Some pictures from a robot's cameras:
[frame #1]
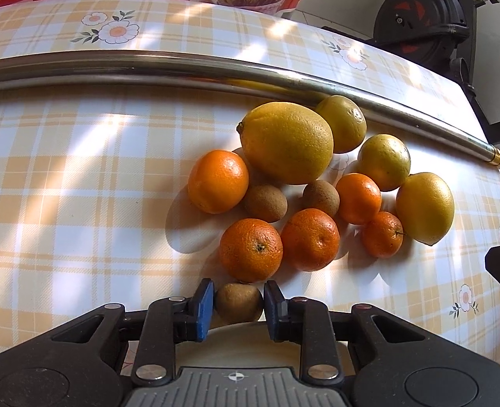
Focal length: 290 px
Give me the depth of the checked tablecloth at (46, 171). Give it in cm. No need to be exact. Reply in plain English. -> 16 centimeters.
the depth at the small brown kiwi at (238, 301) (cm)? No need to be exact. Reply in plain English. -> The camera is 14 centimeters from the small brown kiwi at (238, 301).
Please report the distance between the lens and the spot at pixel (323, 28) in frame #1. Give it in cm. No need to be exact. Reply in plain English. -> 115 centimeters.
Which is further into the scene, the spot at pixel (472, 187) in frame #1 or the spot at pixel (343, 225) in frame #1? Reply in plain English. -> That's the spot at pixel (472, 187) in frame #1.
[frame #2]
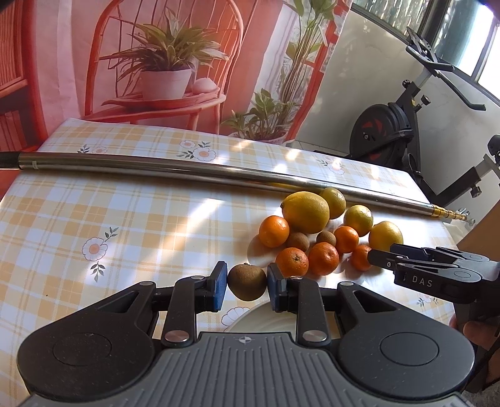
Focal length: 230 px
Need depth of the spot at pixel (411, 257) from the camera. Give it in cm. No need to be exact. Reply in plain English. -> Looks like 24 centimeters.
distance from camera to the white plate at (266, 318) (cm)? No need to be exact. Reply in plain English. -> It's about 20 centimeters away.
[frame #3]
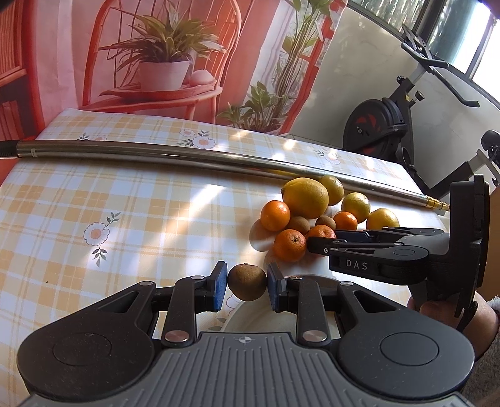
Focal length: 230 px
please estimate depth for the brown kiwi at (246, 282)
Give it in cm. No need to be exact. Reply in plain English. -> Somewhere near 14 centimeters.
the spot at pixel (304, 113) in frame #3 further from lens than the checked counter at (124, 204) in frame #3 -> Yes.
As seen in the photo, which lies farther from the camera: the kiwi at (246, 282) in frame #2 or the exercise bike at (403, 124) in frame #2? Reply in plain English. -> That's the exercise bike.
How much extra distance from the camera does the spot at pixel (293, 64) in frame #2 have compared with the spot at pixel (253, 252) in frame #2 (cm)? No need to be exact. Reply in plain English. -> Estimated 45 centimeters.
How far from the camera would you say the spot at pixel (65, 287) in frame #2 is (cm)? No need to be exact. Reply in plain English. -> Around 18 centimeters.
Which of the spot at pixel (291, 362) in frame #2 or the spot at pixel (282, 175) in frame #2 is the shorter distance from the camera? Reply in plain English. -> The closer one is the spot at pixel (291, 362) in frame #2.
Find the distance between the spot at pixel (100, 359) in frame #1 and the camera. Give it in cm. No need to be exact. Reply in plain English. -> About 6 centimeters from the camera.
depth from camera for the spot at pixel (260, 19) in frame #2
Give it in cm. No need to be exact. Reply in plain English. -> Maybe 51 centimeters.
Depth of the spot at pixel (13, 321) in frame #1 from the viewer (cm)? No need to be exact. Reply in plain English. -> It's 12 centimeters away.
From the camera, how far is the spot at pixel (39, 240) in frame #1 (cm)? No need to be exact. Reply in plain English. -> Approximately 15 centimeters.
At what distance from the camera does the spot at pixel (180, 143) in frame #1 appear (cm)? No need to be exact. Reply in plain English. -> That's 20 centimeters.
